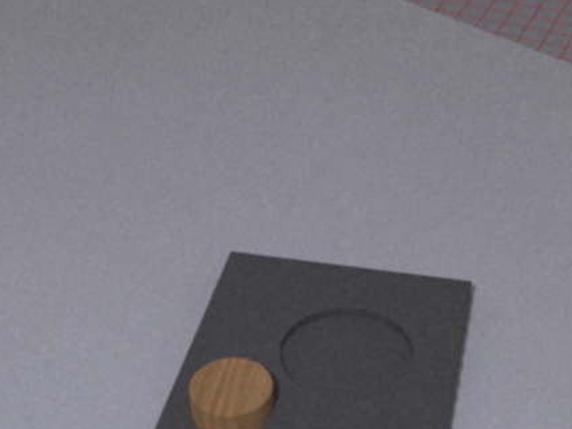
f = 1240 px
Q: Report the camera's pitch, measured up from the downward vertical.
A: About 54 degrees
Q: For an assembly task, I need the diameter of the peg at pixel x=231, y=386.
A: About 2.3 cm
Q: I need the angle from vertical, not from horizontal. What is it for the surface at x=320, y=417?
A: About 90 degrees
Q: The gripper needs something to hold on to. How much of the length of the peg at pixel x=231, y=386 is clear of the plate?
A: About 0.8 cm
